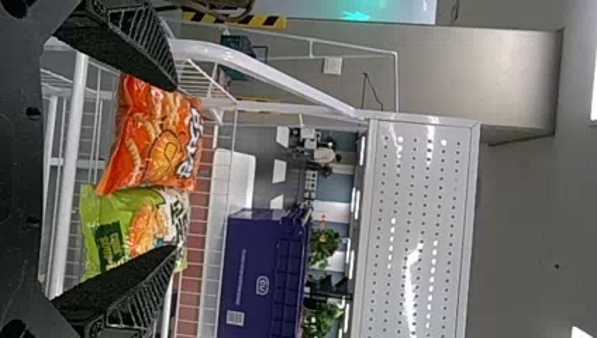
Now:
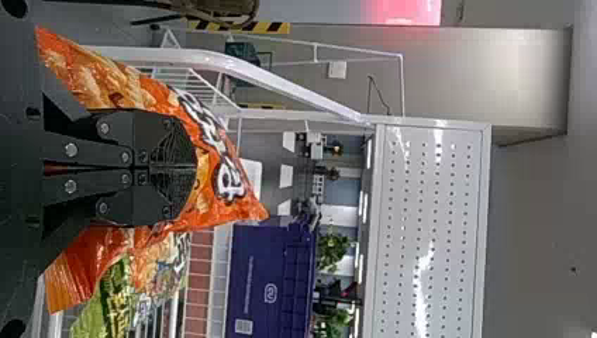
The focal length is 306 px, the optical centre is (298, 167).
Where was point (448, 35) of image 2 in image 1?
[443, 35]
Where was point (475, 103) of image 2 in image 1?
[467, 102]
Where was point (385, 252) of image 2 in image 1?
[375, 244]
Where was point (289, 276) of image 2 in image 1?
[281, 269]
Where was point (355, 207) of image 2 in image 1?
[347, 204]
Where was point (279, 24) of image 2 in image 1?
[275, 18]
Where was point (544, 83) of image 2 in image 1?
[535, 84]
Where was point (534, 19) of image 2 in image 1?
[527, 20]
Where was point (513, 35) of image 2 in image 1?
[506, 36]
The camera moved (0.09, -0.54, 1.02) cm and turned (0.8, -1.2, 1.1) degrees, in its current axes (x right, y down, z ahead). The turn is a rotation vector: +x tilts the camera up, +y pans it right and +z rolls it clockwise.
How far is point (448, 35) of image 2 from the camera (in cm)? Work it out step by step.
Match in image 1: (443, 35)
Lens distortion: small
With the camera's turn undone = (443, 35) rotated by (-0.8, 1.2, -1.1) degrees = (447, 36)
Disparity in x = 447 − 448 = -1 px, too small to triangulate
Depth by eye ≈ 208.8 cm
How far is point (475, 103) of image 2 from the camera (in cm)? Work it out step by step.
Match in image 1: (467, 102)
Lens distortion: small
With the camera's turn undone = (467, 102) rotated by (-0.8, 1.2, -1.1) degrees = (474, 102)
Disparity in x = 474 − 475 = -1 px, too small to triangulate
Depth by eye ≈ 205.1 cm
